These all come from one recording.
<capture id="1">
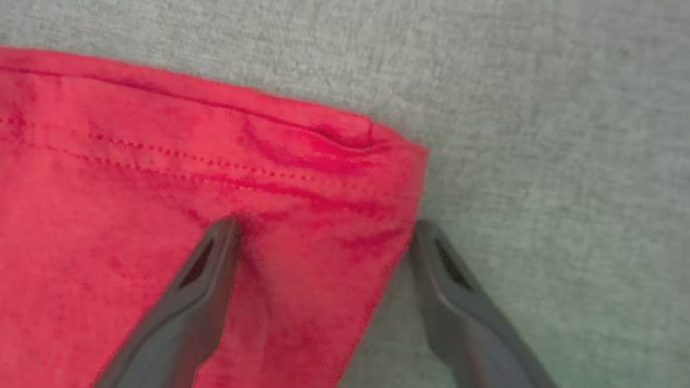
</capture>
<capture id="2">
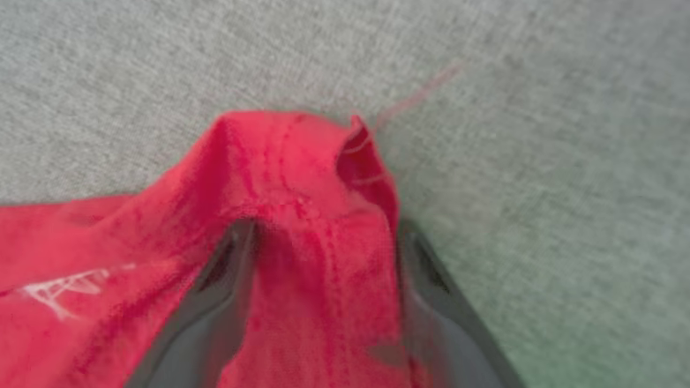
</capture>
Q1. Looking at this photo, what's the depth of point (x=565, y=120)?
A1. Roughly 0.080 m from the viewpoint.

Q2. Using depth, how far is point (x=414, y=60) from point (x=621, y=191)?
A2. Looks like 0.045 m.

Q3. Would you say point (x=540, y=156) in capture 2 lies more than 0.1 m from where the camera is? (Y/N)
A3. N

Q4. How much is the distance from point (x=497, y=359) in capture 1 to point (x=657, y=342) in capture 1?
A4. Looks like 0.050 m.

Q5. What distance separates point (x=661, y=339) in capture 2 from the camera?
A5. Its depth is about 0.079 m.

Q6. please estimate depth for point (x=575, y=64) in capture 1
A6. The depth is 0.104 m.

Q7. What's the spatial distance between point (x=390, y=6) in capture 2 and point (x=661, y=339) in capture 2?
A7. Roughly 0.080 m.

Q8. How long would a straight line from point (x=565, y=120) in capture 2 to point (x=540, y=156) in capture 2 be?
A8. 0.008 m

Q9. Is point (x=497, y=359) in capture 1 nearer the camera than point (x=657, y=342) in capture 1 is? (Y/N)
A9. Y

